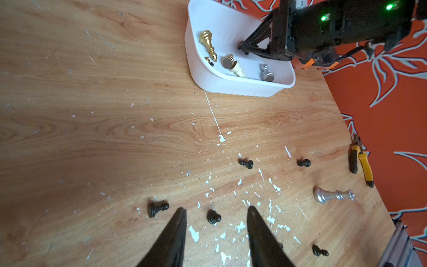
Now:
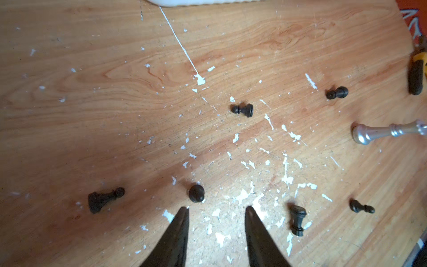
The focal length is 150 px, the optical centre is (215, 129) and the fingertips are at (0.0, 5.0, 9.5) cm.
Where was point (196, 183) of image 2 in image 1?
[212, 209]
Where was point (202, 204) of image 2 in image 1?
[214, 227]
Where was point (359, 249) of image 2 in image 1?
out of view
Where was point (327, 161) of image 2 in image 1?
[297, 211]
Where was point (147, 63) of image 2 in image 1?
[193, 122]
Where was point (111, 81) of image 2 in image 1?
[171, 130]
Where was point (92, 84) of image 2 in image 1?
[160, 130]
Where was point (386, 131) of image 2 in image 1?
[334, 194]
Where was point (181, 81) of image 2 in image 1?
[210, 137]
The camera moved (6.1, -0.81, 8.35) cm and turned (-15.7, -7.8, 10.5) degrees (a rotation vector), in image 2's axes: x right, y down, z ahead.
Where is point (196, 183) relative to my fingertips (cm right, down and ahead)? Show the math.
Same point in image 1: (212, 209)
Lens distortion: small
Corrected for the turn = (212, 209) rotated by (15.7, 7.8, -10.5) degrees = (242, 160)
Shift in x = 242 - 196 = 46 px
Pixels from centre = 242 - 215 = 27 px
Depth = (focal length * move right - pixels from centre * move ahead) / shift = (150 * 6.1 - 27 * 8.35) / 46 = (915 - 225.45) / 46 = 689.55 / 46 = 15.0 cm
Right of the camera ~ -1.9 cm
Down from the camera ~ 5.1 cm
From the fingertips = (right, down, depth) - fingertips = (-1.9, 5.1, 15.0) - (0.0, 5.0, 9.5) = (-1.9, 0.1, 5.5) cm
Is that point where the fingertips would close? no
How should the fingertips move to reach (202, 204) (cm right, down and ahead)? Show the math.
Same point in image 1: (214, 227)
Lens distortion: small
Corrected for the turn = (214, 227) rotated by (15.7, 7.8, -10.5) degrees = (246, 174)
Shift in x = 246 - 202 = 44 px
Pixels from centre = 246 - 215 = 31 px
Depth = (focal length * move right - pixels from centre * move ahead) / shift = (150 * 6.1 - 31 * 8.35) / 44 = (915 - 258.85) / 44 = 656.15 / 44 = 14.9 cm
Right of the camera ~ -1.3 cm
Down from the camera ~ 7.0 cm
From the fingertips = (right, down, depth) - fingertips = (-1.3, 7.0, 14.9) - (0.0, 5.0, 9.5) = (-1.3, 2.0, 5.4) cm
Is that point where the fingertips would close? no
